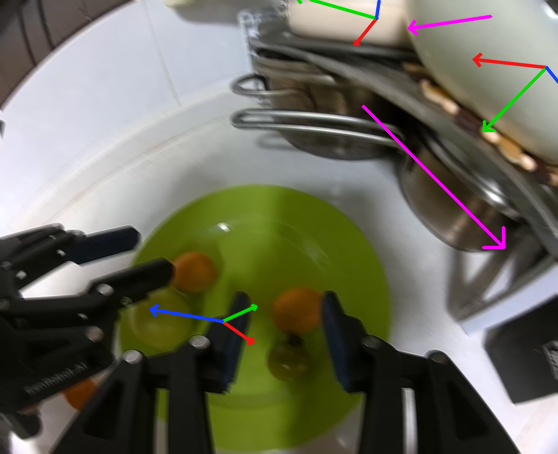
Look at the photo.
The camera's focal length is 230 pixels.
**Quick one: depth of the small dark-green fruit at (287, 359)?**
12.5 cm

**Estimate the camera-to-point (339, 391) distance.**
11.7 cm

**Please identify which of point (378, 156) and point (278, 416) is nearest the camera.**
Point (278, 416)

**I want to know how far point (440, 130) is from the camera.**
9.1 cm

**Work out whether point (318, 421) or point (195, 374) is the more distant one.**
Point (318, 421)

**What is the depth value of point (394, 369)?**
5.8 cm

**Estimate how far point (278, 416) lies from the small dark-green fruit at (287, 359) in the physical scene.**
4.4 cm

